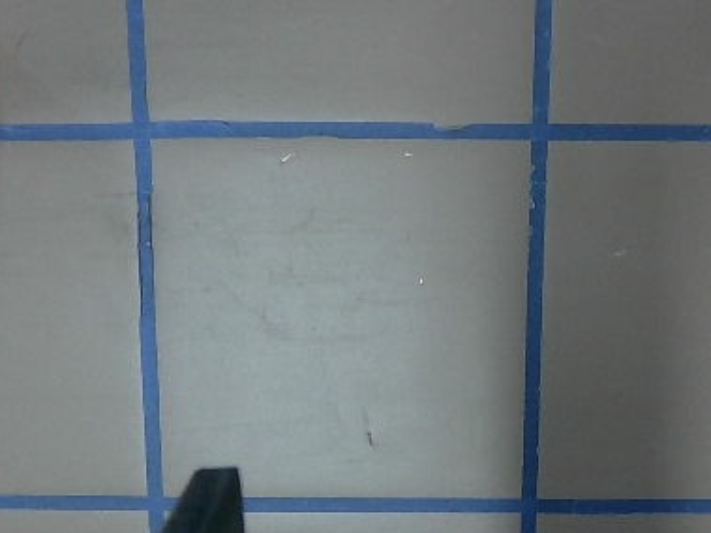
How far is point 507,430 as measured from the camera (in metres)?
0.551

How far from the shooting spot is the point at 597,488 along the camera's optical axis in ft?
1.809

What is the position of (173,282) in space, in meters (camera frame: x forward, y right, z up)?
(0.556, -0.111, -0.010)

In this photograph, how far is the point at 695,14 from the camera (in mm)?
501

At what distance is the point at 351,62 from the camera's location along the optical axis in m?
0.525

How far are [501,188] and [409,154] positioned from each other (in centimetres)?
5.9

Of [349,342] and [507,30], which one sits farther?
[349,342]

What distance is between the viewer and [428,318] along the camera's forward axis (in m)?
0.544

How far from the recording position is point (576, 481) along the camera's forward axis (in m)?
0.552

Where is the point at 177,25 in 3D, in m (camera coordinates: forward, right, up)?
(0.531, -0.104, 0.142)

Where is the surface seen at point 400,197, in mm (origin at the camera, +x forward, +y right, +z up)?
(534, 28, 42)

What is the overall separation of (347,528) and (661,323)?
239 millimetres

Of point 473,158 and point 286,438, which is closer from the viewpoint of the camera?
point 473,158

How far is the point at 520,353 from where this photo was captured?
1.779ft

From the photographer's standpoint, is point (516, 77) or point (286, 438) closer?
point (516, 77)

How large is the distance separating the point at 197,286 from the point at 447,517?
216 mm

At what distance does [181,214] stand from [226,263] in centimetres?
4.0

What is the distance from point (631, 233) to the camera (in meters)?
0.524

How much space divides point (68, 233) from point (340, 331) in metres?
0.176

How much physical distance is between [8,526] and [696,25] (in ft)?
1.750

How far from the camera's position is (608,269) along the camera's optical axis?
529mm
